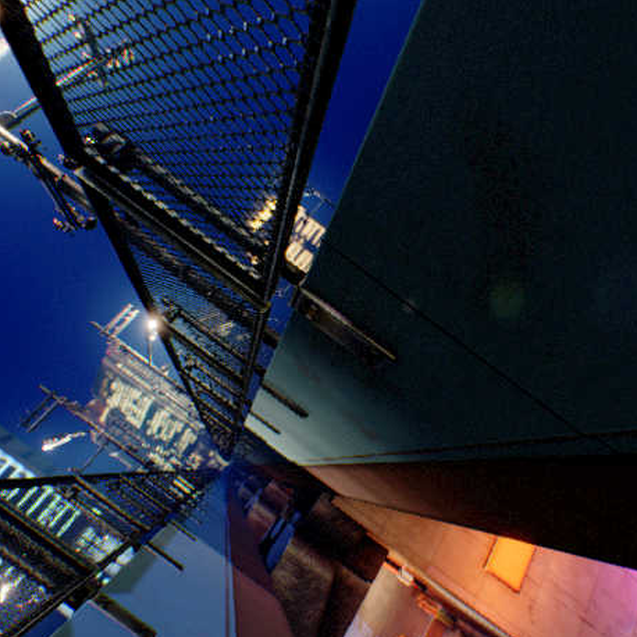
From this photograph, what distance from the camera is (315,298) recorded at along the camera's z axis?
2.12 metres

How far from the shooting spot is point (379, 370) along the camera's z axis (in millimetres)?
2313

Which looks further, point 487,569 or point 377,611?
point 377,611

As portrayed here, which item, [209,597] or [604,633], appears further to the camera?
[604,633]

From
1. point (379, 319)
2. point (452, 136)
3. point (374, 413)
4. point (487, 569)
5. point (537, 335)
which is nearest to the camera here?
point (452, 136)

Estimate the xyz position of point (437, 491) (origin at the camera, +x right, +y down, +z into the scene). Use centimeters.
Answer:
(110, 157, 399)

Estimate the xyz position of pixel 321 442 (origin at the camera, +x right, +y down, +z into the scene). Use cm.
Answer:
(7, 149, 539)

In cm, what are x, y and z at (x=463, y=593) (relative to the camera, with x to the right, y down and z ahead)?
(379, 705, 1130)

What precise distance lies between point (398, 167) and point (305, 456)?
6.91m

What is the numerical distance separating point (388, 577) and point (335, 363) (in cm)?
2793

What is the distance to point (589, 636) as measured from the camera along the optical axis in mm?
11517

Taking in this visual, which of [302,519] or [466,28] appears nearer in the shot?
[466,28]

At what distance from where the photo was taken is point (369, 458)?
4574 mm

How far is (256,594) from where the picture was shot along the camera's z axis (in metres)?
7.62

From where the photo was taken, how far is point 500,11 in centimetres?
73

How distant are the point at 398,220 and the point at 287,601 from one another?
39.2 feet

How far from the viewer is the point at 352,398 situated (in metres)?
3.13

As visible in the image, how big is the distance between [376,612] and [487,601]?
16175mm

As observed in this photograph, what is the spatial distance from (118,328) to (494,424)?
21219mm

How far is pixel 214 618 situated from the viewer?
4.93 meters

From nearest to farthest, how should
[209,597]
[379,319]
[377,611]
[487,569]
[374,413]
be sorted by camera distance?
[379,319] → [374,413] → [209,597] → [487,569] → [377,611]

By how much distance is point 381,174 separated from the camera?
1.22 meters

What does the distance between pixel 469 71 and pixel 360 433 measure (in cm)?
330
